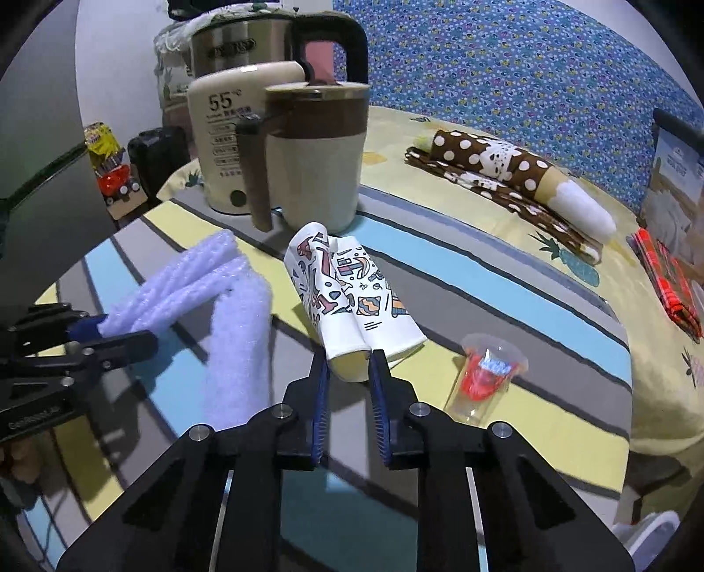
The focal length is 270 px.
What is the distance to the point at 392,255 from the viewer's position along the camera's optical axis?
26.2cm

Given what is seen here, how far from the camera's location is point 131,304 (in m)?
0.13

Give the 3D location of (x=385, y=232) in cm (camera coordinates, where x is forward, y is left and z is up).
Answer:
(28.8, -4.5, 6.4)

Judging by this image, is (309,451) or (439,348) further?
(439,348)

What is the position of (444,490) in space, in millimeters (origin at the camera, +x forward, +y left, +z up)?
(46, -23, -45)

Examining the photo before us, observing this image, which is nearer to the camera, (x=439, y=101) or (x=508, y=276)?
(x=508, y=276)

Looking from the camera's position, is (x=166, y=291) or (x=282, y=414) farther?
(x=166, y=291)

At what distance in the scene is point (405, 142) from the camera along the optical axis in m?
0.75

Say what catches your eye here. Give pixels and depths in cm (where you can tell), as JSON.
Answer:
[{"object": "small clear plastic cup", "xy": [486, 378]}, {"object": "polka-dot cloth roll", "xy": [505, 175], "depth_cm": 49.1}, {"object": "crushed paper cup", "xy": [347, 299]}]

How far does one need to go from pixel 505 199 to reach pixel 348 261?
535 millimetres

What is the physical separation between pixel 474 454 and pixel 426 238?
0.826 feet

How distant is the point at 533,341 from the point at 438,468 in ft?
0.64

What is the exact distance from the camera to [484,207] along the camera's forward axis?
0.49 metres

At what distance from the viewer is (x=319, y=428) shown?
74 millimetres

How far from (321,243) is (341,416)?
0.331 ft

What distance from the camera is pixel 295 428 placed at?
0.07 metres

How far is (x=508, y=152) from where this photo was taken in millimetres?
479

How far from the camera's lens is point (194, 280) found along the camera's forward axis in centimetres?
15.4
